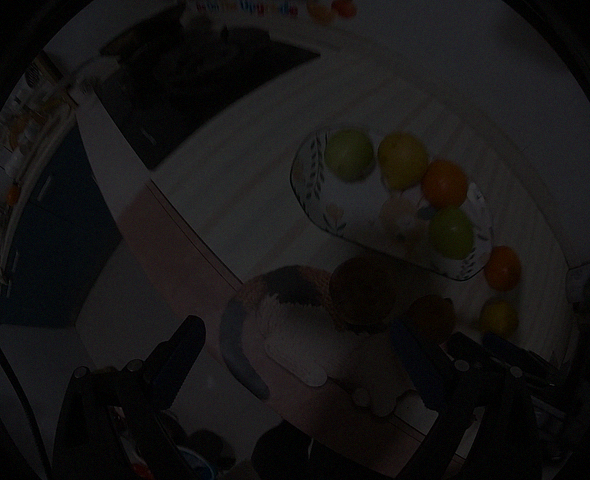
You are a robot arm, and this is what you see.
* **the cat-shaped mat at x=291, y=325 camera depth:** 23.0cm
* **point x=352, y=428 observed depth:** 19.8cm
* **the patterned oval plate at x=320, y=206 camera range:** 24.5cm
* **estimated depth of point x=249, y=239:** 25.2cm
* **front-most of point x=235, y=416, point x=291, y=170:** point x=291, y=170
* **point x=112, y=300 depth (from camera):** 100.4cm
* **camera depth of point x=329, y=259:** 24.4cm
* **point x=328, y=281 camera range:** 23.9cm
